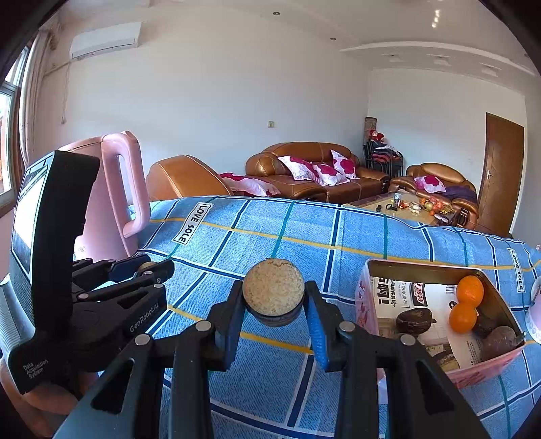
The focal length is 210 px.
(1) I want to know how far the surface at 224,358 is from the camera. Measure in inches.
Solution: 2.5
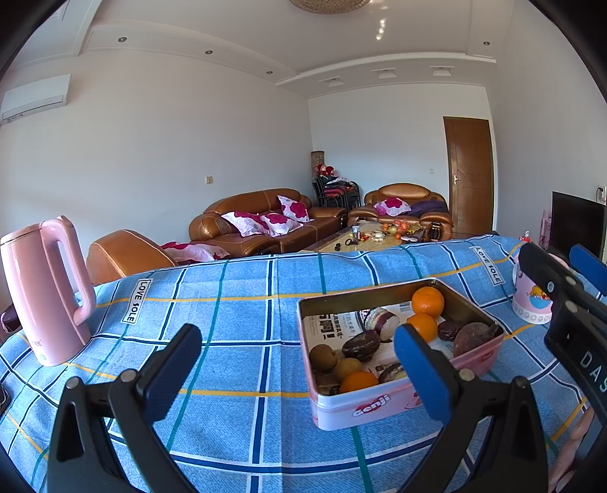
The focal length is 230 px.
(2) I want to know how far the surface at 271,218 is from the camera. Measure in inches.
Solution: 102.9
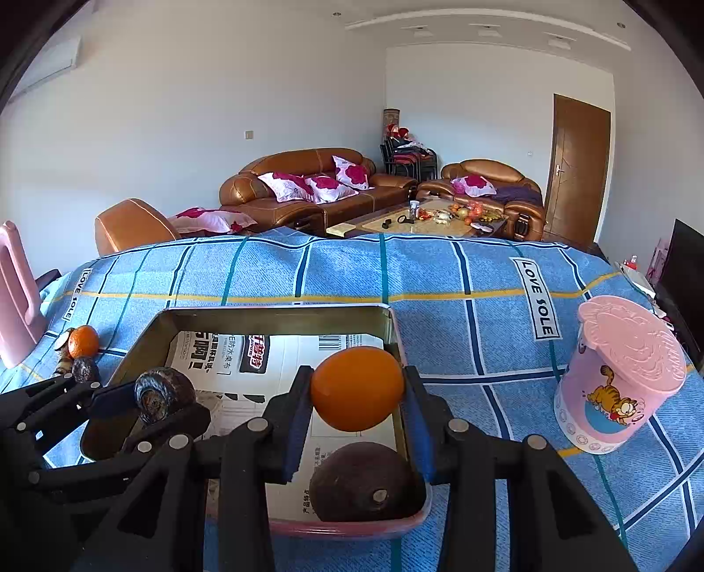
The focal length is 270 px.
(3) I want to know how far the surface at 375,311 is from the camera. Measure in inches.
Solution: 8.1
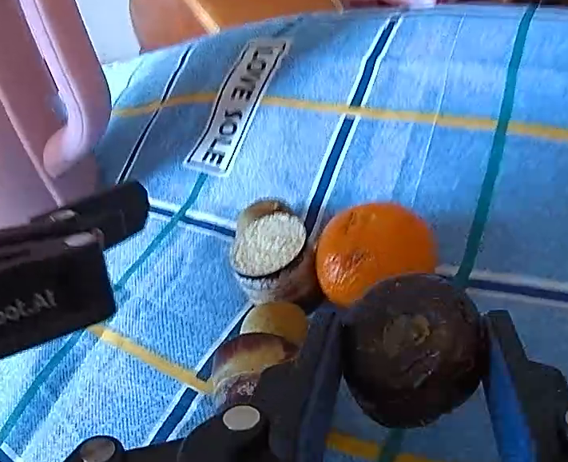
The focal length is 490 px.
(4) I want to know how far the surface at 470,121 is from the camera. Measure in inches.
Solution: 8.6
